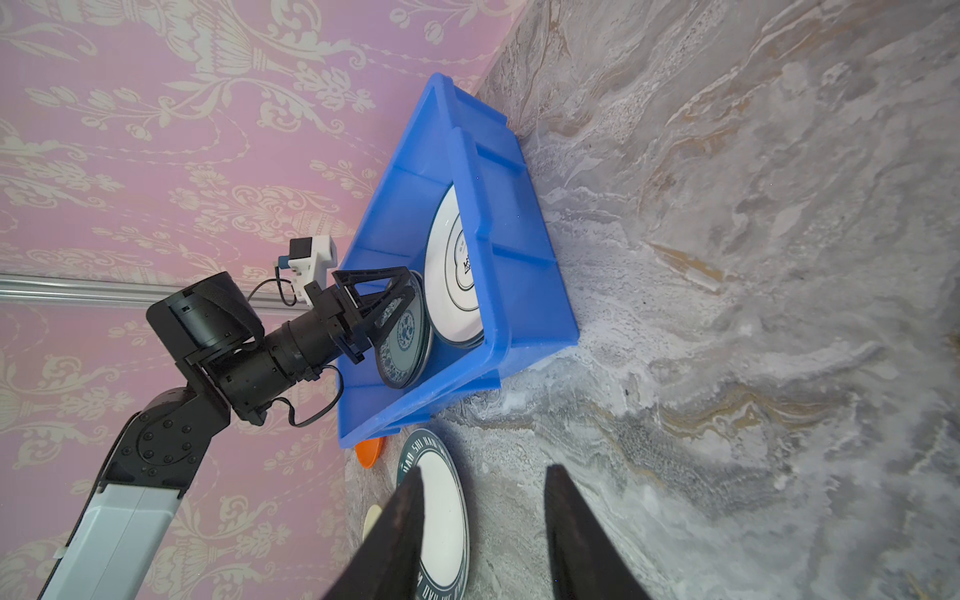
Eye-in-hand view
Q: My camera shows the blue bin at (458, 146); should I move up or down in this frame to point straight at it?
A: up
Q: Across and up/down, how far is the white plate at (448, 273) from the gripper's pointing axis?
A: left by 3.6 centimeters and down by 7.3 centimeters
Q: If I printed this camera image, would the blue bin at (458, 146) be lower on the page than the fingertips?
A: no
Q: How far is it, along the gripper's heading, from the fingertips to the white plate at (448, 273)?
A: 30.5 centimeters
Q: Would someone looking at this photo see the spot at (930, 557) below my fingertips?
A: yes
